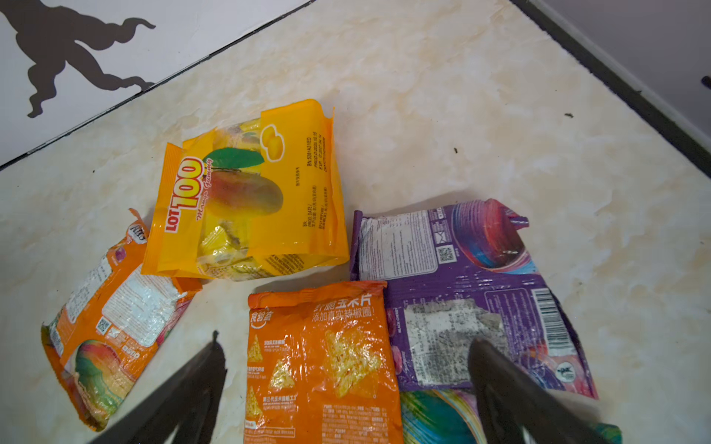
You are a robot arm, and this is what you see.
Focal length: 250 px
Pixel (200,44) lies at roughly 16.2 inches from the camera.
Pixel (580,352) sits 5.7 inches from the camera.
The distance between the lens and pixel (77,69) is 15.1 inches.
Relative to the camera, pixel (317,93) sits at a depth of 12.3 inches.
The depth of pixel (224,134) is 9.3 inches.
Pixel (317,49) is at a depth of 13.4 inches.
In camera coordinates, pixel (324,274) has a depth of 9.1 inches.
